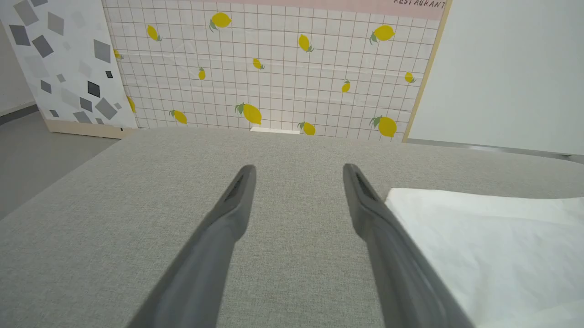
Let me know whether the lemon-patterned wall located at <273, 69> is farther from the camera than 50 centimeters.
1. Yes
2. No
1.

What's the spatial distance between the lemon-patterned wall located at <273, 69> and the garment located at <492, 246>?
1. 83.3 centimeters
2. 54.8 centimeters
1.

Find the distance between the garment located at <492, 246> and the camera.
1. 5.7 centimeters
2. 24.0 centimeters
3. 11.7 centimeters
2.

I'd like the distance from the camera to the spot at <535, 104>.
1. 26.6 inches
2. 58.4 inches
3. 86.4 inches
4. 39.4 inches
4.

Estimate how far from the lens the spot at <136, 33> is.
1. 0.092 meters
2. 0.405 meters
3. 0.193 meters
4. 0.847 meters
4.

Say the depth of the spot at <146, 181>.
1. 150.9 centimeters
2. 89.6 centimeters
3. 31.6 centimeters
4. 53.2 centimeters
3.

